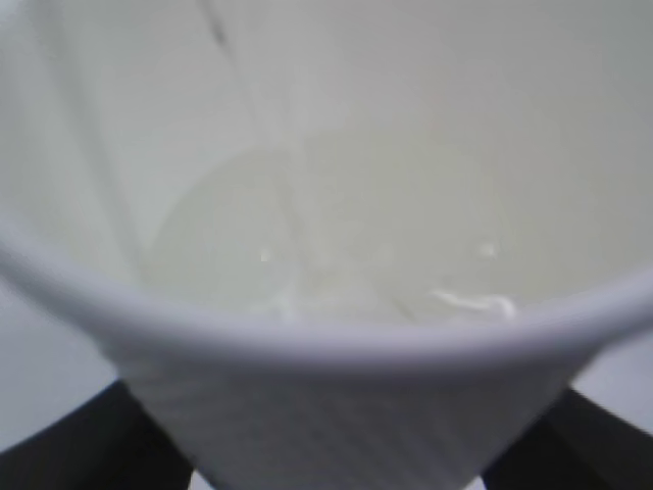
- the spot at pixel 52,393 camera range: 343 millimeters
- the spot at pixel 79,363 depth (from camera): 359 millimeters
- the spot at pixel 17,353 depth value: 370 millimeters
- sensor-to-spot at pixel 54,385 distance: 348 millimeters
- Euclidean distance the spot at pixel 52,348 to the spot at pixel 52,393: 40 millimeters
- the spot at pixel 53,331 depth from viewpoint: 383 millimeters
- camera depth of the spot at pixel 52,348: 371 millimeters
